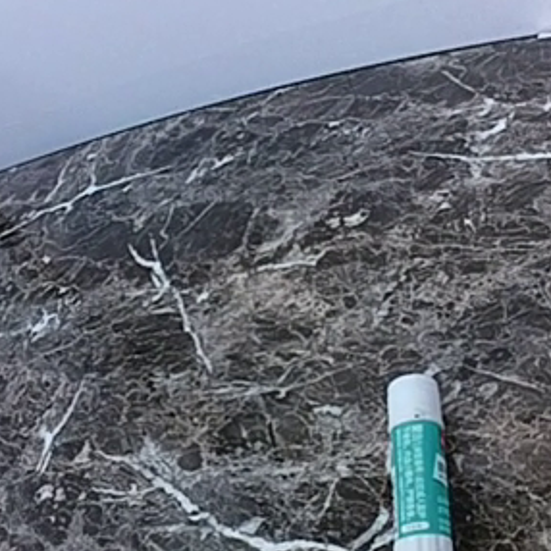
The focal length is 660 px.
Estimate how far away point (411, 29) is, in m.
0.485
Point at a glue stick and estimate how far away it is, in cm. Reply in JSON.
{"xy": [413, 397], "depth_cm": 28.0}
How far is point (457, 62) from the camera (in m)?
0.446
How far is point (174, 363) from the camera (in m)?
0.400
